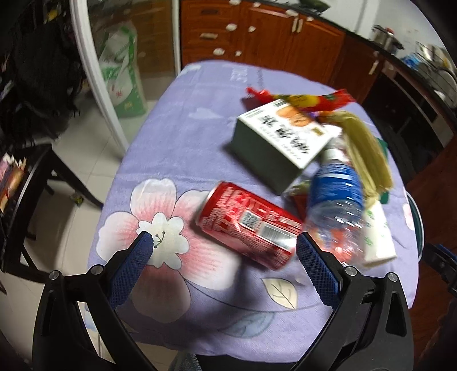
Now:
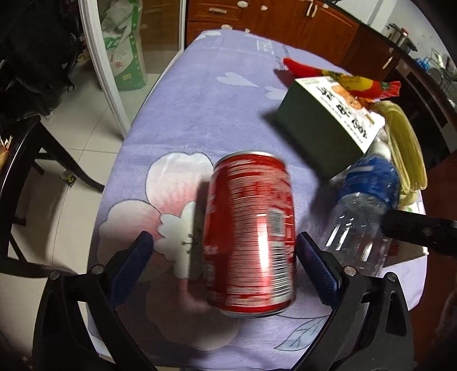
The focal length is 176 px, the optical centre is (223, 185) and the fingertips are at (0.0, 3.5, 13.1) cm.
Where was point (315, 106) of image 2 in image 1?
[254, 135]
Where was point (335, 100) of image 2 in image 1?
[276, 125]
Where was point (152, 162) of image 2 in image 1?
[135, 185]
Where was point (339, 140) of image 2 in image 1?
[278, 161]
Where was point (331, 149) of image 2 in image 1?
[274, 168]
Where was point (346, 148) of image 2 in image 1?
[284, 167]
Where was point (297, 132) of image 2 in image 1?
[247, 156]
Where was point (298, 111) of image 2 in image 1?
[243, 140]
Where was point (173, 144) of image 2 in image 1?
[150, 172]
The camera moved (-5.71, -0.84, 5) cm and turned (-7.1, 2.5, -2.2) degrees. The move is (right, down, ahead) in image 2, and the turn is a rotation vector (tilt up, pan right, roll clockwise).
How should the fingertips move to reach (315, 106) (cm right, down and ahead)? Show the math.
Same point in image 1: (254, 135)
Lens distortion: too large to triangulate
Depth ≈ 14.0 cm
Right of the camera ≈ 8.9 cm
Down from the camera ≈ -7.7 cm
Offset = (right, down, depth) − fingertips = (8.9, -7.7, 14.0) − (0.0, 3.5, 13.1) = (8.9, -11.2, 0.9) cm
Between the fingers? no
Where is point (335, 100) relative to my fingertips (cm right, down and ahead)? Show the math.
Same point in image 1: (276, 125)
Lens distortion: too large to triangulate
Depth ≈ 14.4 cm
Right of the camera ≈ 12.0 cm
Down from the camera ≈ -9.2 cm
Offset = (right, down, depth) − fingertips = (12.0, -9.2, 14.4) − (0.0, 3.5, 13.1) = (12.0, -12.7, 1.3) cm
Between the fingers? no
